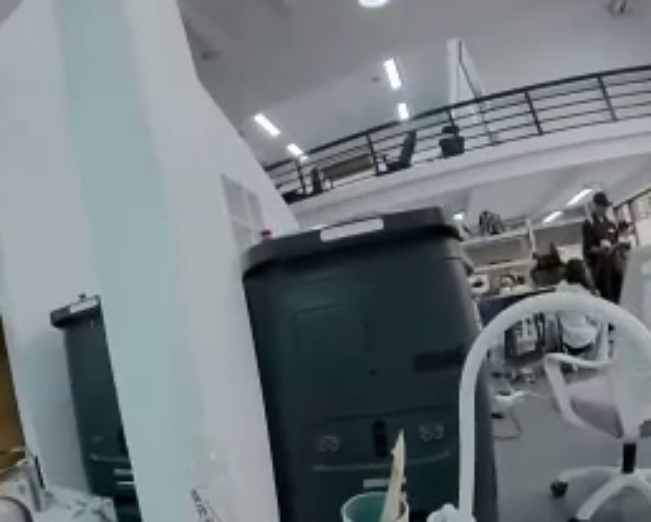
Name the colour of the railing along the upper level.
Black.

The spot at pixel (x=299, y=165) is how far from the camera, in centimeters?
Roughly 637.3 centimetres.

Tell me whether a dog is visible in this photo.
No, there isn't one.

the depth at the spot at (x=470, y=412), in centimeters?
Estimated at 39.1 centimetres.

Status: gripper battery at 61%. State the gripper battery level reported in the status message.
61%.

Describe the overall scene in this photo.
This is a tilted view of an indoor workspace with an upper level overlooking it. A large dark container with a lid stands near the centre beside a pale panel, with a white curved tube in front of it. To the right are a white wheeled office chair, cluttered shelves and people in the background.

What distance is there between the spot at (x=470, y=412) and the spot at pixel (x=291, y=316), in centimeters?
Looks like 52.5 centimetres.

